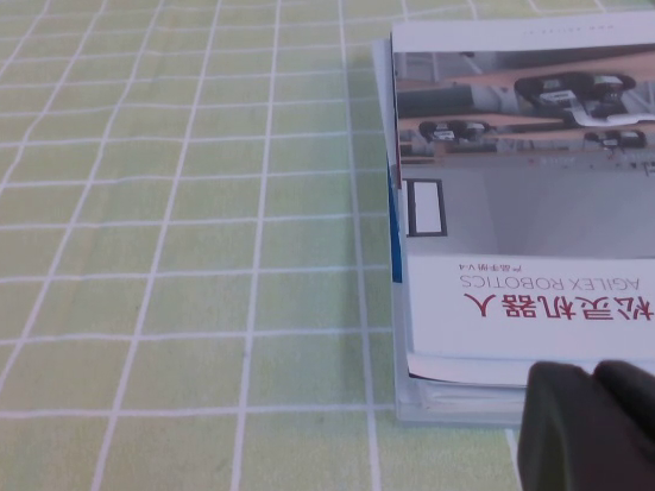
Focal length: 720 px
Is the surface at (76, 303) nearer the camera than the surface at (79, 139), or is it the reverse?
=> the surface at (76, 303)
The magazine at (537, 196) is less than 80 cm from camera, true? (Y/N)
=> Y
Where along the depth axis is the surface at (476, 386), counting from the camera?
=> 25.8 cm
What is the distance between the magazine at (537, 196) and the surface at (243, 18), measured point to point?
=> 31.9 cm
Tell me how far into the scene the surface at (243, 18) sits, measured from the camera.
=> 55.8 cm
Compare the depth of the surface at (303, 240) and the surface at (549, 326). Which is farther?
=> the surface at (303, 240)
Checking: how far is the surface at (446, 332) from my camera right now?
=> 26.9 cm
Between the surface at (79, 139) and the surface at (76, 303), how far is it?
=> 14.8 cm
